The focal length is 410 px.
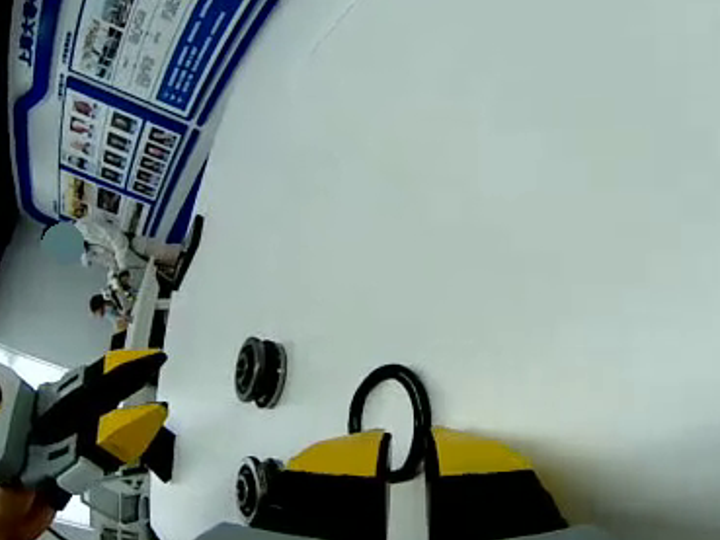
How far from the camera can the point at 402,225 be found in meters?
0.180

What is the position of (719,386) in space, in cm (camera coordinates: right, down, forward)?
(7.6, 2.8, 6.2)

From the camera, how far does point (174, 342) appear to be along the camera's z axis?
618mm

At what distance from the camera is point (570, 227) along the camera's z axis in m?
0.108

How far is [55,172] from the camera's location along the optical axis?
9.599 feet

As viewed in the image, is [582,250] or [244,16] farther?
[244,16]

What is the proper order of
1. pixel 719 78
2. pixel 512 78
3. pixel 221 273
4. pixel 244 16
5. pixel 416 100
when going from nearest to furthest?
pixel 719 78 → pixel 512 78 → pixel 416 100 → pixel 221 273 → pixel 244 16

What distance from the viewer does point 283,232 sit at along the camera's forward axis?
0.307 meters

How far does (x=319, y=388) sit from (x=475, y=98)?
0.155 metres

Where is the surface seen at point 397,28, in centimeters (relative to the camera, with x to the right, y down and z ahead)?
(2.3, -17.2, 25.8)

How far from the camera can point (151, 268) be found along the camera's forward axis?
201.0 cm

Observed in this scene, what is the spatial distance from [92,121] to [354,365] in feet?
10.812

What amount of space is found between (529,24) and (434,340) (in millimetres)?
137

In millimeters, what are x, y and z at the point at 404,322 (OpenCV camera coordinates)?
(17, 21, 160)

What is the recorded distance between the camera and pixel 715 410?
0.199 feet

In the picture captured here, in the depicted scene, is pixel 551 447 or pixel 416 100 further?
pixel 416 100

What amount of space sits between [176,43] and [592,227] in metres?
2.682

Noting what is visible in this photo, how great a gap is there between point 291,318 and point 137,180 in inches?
137.85

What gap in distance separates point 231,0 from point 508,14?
234.1 cm

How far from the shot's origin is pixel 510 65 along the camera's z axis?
148mm

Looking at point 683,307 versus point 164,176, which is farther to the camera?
point 164,176

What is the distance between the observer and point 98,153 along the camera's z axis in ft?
9.162

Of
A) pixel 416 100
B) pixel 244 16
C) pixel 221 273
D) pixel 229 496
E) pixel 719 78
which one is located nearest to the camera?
pixel 719 78
